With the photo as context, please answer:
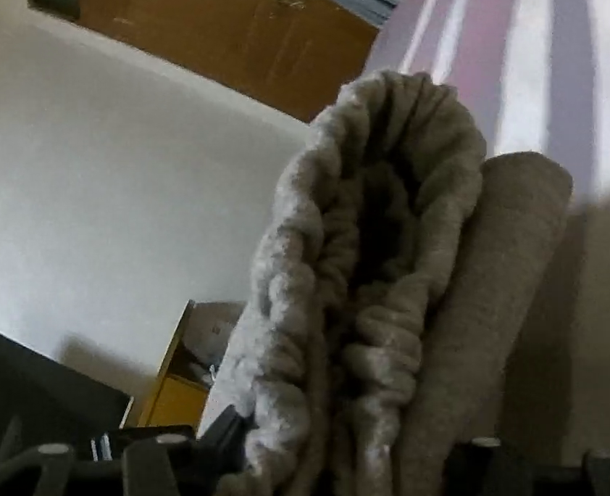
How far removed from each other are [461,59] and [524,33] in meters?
0.15

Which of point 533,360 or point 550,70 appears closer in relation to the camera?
point 533,360

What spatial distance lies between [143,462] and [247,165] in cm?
258.4

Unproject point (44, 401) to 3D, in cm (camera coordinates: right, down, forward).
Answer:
(-100.9, 56.3, 180.5)

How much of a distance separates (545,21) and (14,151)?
2529 millimetres

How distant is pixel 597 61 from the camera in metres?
0.28

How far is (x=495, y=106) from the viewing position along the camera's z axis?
0.41 m

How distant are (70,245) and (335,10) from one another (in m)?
1.53

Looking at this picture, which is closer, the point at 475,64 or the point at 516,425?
the point at 516,425

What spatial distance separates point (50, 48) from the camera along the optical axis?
2557 millimetres

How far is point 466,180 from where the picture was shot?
12.4 cm

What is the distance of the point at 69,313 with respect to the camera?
2.12 meters

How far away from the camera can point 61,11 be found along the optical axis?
2.56 metres

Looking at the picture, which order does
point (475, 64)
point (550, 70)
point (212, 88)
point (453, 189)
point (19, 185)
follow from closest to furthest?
point (453, 189)
point (550, 70)
point (475, 64)
point (19, 185)
point (212, 88)

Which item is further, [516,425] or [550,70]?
[550,70]

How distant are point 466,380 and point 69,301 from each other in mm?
2301

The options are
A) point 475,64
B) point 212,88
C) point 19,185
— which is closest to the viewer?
point 475,64

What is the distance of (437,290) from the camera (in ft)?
0.38

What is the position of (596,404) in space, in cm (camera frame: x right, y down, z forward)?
(11.8, 6.2, 18.5)

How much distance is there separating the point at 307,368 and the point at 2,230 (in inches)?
97.47

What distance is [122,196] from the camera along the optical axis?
2.38 meters

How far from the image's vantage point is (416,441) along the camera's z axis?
0.10m

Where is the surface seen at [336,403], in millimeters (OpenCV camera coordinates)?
(7, 34, 112)
